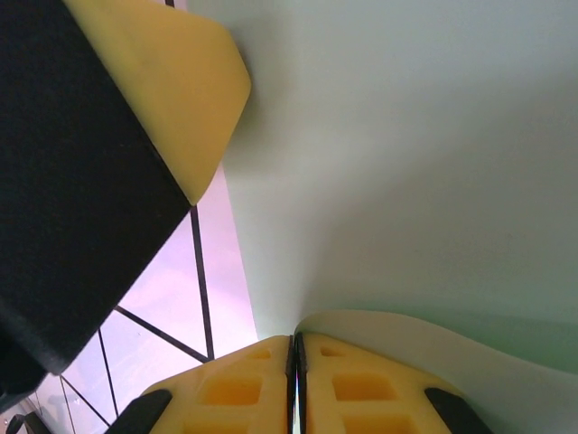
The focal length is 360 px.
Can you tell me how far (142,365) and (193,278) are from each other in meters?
0.078

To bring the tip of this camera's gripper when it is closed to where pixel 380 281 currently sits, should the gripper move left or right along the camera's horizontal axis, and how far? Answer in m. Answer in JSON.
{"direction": "right", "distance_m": 0.018}

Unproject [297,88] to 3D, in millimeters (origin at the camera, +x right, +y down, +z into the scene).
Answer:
(2, -29, 78)

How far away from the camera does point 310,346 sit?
0.080 metres

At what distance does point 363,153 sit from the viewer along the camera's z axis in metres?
0.072

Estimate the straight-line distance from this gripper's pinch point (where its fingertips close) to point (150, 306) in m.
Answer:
0.082

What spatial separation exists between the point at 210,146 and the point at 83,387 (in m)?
0.257

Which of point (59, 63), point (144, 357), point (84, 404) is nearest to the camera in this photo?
point (59, 63)

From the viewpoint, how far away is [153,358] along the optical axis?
0.525 ft

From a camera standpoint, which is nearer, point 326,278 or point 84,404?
point 326,278

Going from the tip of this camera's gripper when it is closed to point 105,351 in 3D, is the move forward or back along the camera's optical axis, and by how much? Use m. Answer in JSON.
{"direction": "forward", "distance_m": 0.106}

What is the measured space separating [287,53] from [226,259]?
0.197ft

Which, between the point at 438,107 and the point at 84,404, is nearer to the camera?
the point at 438,107

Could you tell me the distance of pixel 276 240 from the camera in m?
0.093

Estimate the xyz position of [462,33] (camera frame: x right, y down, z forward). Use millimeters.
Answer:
(28, -30, 56)

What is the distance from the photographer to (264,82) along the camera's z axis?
0.273 feet

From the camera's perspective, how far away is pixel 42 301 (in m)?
0.051

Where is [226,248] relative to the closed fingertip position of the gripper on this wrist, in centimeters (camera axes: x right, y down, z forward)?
(-2.1, -2.6, 1.4)

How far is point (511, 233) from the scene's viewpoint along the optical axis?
59 millimetres

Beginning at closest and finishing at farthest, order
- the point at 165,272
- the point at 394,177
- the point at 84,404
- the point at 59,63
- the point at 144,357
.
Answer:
the point at 59,63 < the point at 394,177 < the point at 165,272 < the point at 144,357 < the point at 84,404

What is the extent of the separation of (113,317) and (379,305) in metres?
0.151

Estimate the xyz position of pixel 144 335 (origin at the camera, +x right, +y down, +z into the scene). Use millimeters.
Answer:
(-65, 52, 160)

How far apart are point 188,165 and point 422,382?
5.7cm

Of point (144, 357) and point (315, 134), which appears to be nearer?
point (315, 134)

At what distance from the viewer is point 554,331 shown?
2.29 inches

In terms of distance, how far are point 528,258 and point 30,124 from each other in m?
0.076

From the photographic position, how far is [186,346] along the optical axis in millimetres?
138
